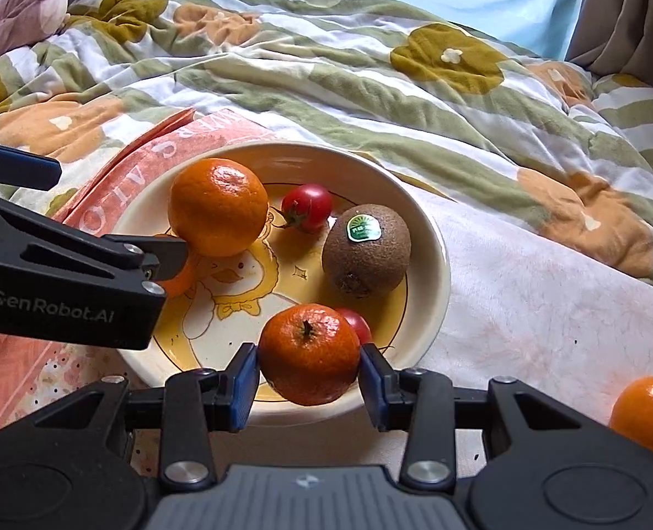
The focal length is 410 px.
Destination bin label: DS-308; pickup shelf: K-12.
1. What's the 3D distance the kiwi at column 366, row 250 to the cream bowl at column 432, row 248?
5 cm
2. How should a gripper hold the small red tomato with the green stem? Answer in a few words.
Gently, with very light pressure.
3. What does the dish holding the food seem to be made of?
It seems to be made of glazed ceramic.
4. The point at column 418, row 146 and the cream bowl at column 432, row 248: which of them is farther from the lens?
the point at column 418, row 146
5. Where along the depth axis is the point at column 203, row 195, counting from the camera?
22 cm
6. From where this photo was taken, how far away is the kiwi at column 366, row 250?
22 cm
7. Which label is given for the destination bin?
The destination bin label is DS-308.
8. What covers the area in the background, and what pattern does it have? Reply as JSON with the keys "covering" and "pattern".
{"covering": "fabric bedding", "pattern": "green and white stripes with large flowers"}
